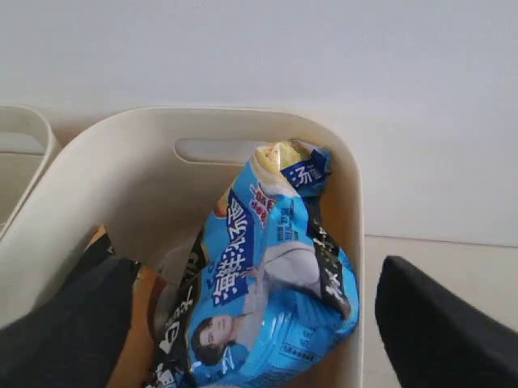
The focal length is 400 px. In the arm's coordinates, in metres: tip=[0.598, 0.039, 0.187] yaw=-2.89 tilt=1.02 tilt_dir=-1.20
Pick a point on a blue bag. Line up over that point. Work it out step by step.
Blue bag: at (267, 307)
Going straight down, the gripper lands at: (274, 326)
Error right in the picture ≈ -0.002 m
Error up in the picture ≈ 0.007 m
Picture right, in the arm's axes = (cos(yaw), sin(yaw)) = (cos(-2.89), sin(-2.89)) = (-0.969, -0.249)
Picture up, in the arm's axes = (-sin(yaw), cos(yaw)) = (0.249, -0.969)
Move = error right · picture right + error up · picture up = -0.002 · (-0.969, -0.249) + 0.007 · (0.249, -0.969) = (0.004, -0.006) m
New position = tip + move = (0.598, 0.039) + (0.004, -0.006) = (0.602, 0.033) m
Length of the move = √(0.004² + (-0.006)²) = 0.007 m
Lined up already (within 0.02 m)? 0.007 < 0.02, so yes
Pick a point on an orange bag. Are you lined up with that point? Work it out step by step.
Orange bag: at (144, 324)
Going straight down, the gripper lands at: (274, 326)
Error right in the picture ≈ -0.084 m
Error up in the picture ≈ 0.025 m
Picture right, in the arm's axes = (cos(yaw), sin(yaw)) = (cos(-2.89), sin(-2.89)) = (-0.969, -0.249)
Picture up, in the arm's axes = (-sin(yaw), cos(yaw)) = (0.249, -0.969)
Move = error right · picture right + error up · picture up = -0.084 · (-0.969, -0.249) + 0.025 · (0.249, -0.969) = (0.088, -0.003) m
New position = tip + move = (0.598, 0.039) + (0.088, -0.003) = (0.686, 0.036) m
Length of the move = √(0.088² + (-0.003)²) = 0.088 m
Lined up (within 0.02 m)? 0.088 ≥ 0.02, so no
